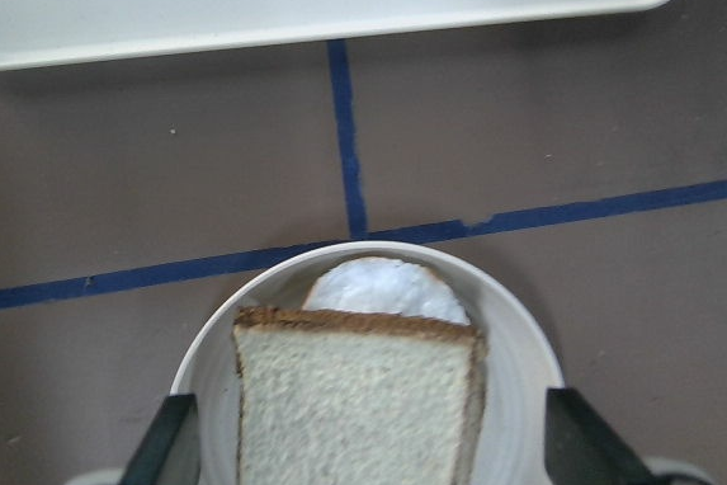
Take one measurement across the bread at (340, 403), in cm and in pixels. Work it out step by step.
Actual span ≈ 11.5 cm
Edges: (241, 403), (482, 403)
Span in pixels = 482 - 241 = 241 px
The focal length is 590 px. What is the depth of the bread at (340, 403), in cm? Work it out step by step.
Depth = focal length × actual span / span in pixels = 590 × 11.5 / 241 = 28.2 cm
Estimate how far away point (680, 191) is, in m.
0.313
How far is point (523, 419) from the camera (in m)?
0.303
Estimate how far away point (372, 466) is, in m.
0.278
